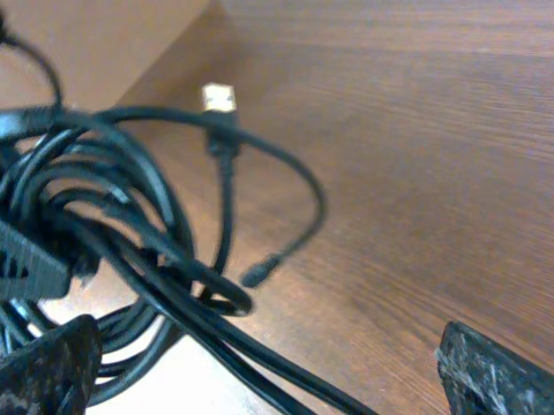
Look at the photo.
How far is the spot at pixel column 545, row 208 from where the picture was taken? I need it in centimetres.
25.6 centimetres from the camera.
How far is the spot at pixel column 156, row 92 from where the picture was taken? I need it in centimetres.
72.4 centimetres from the camera.
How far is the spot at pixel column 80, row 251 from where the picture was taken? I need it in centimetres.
15.7 centimetres from the camera.
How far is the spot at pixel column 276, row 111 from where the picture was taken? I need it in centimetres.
48.4 centimetres from the camera.
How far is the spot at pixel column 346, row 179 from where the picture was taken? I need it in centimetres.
36.0 centimetres from the camera.
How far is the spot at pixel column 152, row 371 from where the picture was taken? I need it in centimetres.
35.0 centimetres from the camera.
